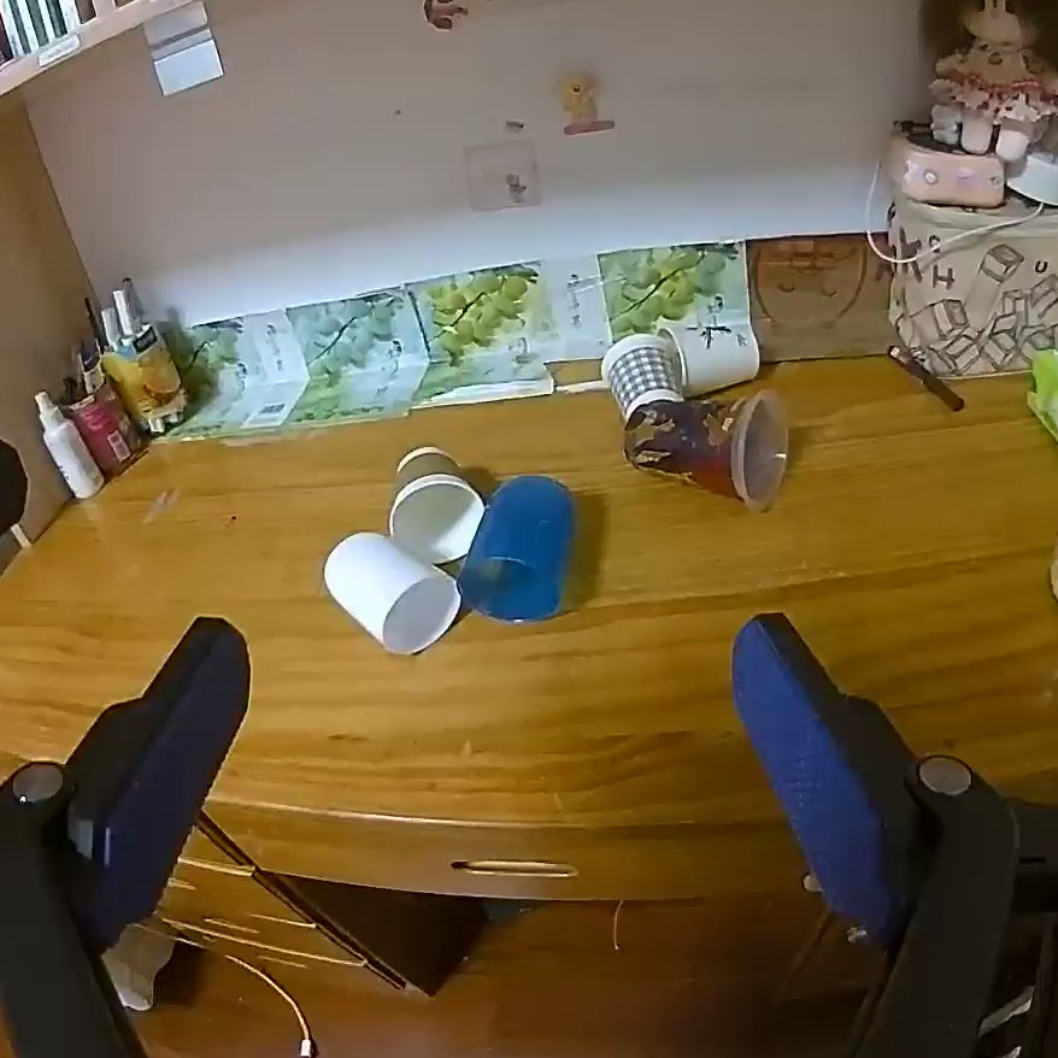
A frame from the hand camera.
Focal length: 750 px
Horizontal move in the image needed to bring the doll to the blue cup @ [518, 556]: left.
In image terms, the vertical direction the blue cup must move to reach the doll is up.
